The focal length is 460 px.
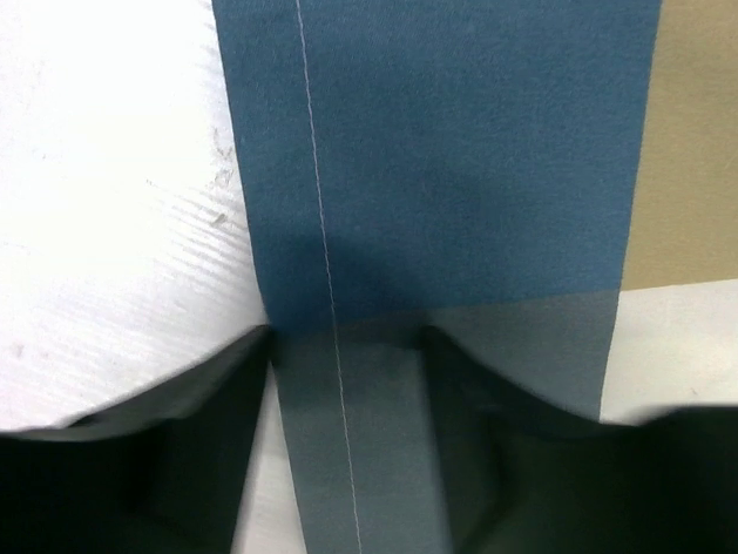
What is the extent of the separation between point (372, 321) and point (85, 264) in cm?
8.9

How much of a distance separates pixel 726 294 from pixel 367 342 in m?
0.114

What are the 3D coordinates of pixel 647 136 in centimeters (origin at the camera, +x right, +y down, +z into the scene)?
(7.7, -3.9, 12.6)

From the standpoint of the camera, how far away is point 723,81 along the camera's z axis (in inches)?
4.78

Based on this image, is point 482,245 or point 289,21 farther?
point 482,245

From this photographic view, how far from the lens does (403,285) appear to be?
14.0cm

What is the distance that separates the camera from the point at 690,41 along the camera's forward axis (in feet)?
0.385

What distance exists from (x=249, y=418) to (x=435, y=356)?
5.3cm

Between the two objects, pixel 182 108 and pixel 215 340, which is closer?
pixel 182 108

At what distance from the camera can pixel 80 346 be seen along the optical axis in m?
0.147

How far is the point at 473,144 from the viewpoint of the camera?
0.126 metres

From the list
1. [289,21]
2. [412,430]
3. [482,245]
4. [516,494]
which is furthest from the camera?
[412,430]

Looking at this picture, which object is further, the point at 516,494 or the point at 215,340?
the point at 215,340

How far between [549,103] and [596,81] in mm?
13

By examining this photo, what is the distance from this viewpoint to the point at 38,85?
11.8 centimetres

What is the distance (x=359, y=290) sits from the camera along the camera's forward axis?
0.141 meters

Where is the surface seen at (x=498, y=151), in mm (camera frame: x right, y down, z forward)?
(36, -34, 127)

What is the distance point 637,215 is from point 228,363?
0.398ft

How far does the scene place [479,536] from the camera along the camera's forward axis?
80 millimetres

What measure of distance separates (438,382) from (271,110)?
3.31 inches

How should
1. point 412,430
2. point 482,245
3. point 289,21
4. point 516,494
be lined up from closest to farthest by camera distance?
point 516,494 → point 289,21 → point 482,245 → point 412,430

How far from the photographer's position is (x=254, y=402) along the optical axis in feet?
0.422

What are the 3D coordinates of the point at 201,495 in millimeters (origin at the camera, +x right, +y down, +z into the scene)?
(-33, 43, 88)
